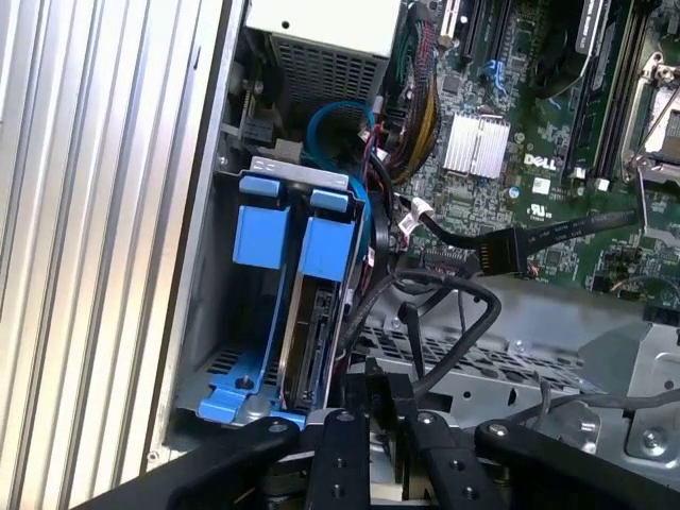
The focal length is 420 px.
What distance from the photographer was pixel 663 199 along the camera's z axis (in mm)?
330

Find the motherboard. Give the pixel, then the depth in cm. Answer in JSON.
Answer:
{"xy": [510, 159], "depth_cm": 32.3}

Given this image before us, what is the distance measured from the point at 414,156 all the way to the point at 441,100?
0.088 meters

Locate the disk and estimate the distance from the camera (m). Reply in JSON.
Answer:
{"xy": [316, 352], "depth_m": 0.197}

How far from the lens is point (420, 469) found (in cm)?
9.8

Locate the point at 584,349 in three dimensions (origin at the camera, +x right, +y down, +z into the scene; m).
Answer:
(0.178, 0.065, 0.303)

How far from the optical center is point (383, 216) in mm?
229

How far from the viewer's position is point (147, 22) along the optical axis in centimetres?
32.9

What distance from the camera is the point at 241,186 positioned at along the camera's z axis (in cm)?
18.0

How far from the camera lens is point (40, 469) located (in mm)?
346

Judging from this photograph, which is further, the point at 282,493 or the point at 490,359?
the point at 490,359

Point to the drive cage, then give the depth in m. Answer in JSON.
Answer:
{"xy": [203, 320], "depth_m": 0.223}

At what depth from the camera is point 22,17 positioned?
323mm

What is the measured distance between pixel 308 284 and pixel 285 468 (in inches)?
3.94

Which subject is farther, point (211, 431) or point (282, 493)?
point (211, 431)

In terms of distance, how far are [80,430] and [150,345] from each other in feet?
0.305

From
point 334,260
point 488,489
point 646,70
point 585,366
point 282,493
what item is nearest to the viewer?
point 488,489

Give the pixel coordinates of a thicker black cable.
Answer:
(491, 307)

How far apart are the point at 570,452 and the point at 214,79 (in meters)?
0.175

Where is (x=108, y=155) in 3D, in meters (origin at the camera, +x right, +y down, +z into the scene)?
(-0.186, -0.083, 0.334)

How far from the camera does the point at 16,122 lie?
0.327 meters

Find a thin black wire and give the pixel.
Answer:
[415, 341]
